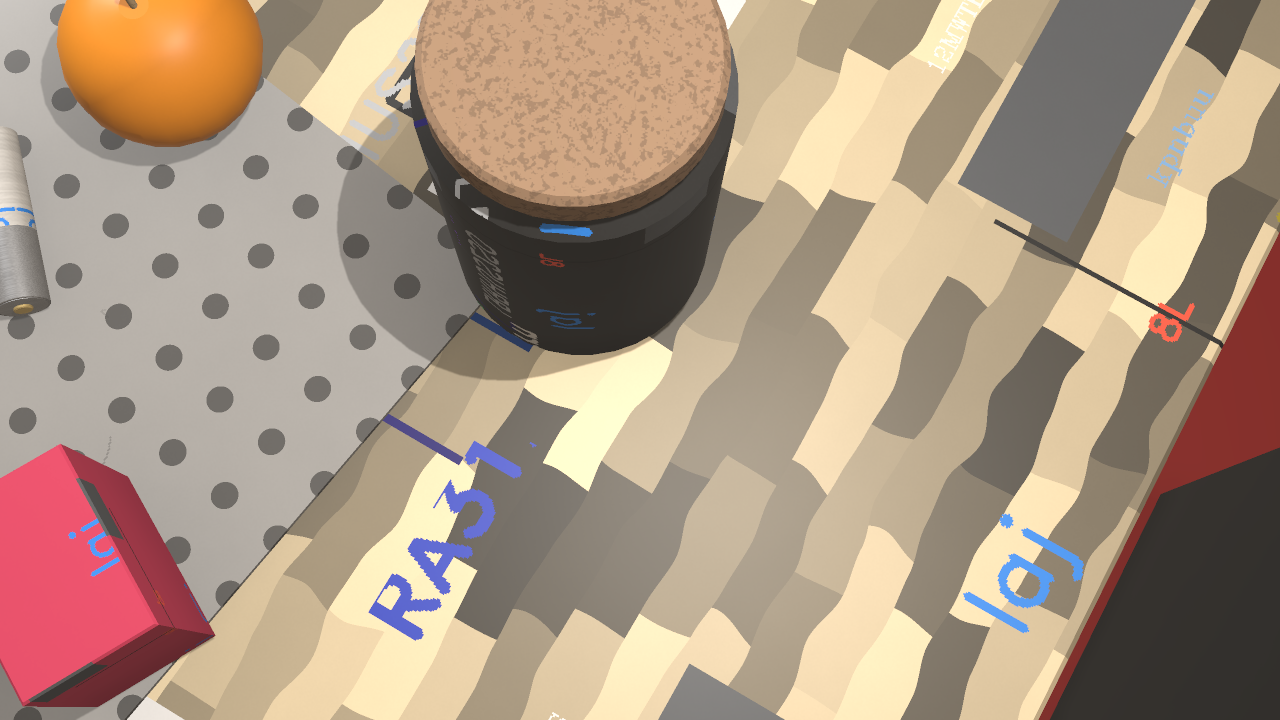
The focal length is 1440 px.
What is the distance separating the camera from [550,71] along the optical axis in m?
0.37

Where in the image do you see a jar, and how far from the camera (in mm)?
(577, 157), 363 mm

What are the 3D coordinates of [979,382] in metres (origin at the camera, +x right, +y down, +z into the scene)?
(0.120, 0.008, 0.507)

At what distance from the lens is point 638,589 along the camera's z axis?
488 millimetres

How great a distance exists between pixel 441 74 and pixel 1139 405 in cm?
28.1

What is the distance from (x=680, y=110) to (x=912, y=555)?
20.0 centimetres

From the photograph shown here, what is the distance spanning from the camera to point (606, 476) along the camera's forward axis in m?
0.50

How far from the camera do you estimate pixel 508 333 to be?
1.667 ft

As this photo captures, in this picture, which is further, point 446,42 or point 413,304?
point 413,304

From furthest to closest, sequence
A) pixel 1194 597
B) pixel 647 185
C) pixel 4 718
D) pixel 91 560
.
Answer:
pixel 1194 597, pixel 4 718, pixel 91 560, pixel 647 185

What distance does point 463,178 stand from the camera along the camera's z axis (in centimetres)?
37.8

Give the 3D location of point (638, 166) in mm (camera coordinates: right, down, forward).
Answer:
(0, -49, 363)

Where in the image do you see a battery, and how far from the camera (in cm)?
[18, 237], 49.2 cm

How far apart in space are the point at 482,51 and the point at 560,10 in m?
0.02

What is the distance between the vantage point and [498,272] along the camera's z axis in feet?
1.40

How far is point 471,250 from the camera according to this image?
0.43 metres

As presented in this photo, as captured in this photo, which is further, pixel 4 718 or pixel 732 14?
pixel 732 14

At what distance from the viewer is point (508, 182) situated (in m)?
0.36

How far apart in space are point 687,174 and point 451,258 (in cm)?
15.7
